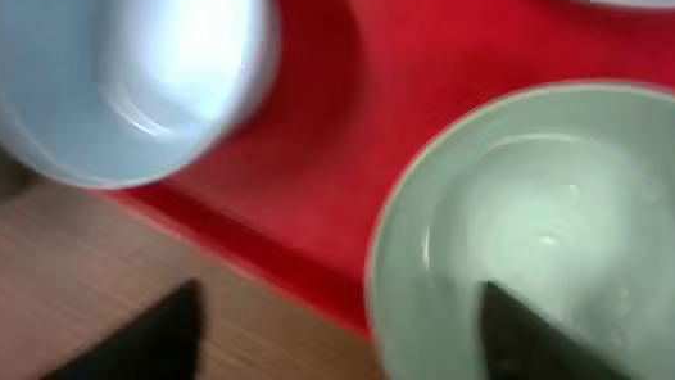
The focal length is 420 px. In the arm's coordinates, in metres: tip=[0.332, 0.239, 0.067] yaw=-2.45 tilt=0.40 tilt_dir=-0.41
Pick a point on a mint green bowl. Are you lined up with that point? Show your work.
Mint green bowl: pixel (572, 198)
Going straight down, the gripper lands at: (375, 222)
Offset right in the picture ≈ 0.072 m
Offset up in the picture ≈ 0.013 m
Picture right, in the arm's axes = (cos(yaw), sin(yaw)) = (cos(-2.45), sin(-2.45)) = (-0.770, -0.638)
Picture up, in the arm's axes = (-sin(yaw), cos(yaw)) = (0.638, -0.770)
Move = offset right × picture right + offset up × picture up = 0.072 × (-0.770, -0.638) + 0.013 × (0.638, -0.770) = (-0.047, -0.056) m
Target = tip + move = (0.332, 0.239) + (-0.047, -0.056) = (0.285, 0.183) m
Length of the move = √((-0.047)² + (-0.056)²) = 0.073 m
Lined up (within 0.02 m)? 0.073 ≥ 0.02, so no
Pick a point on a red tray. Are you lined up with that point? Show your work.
Red tray: pixel (418, 32)
Going straight down, the gripper lands at: (375, 222)
Offset right in the picture ≈ 0.015 m
Offset up in the picture ≈ 0.075 m
Picture right, in the arm's axes = (cos(yaw), sin(yaw)) = (cos(-2.45), sin(-2.45)) = (-0.770, -0.638)
Picture up, in the arm's axes = (-sin(yaw), cos(yaw)) = (0.638, -0.770)
Move = offset right × picture right + offset up × picture up = 0.015 × (-0.770, -0.638) + 0.075 × (0.638, -0.770) = (0.036, -0.067) m
Target = tip + move = (0.332, 0.239) + (0.036, -0.067) = (0.368, 0.172) m
Length of the move = √(0.036² + (-0.067)²) = 0.076 m
Lined up (within 0.02 m)? 0.076 ≥ 0.02, so no
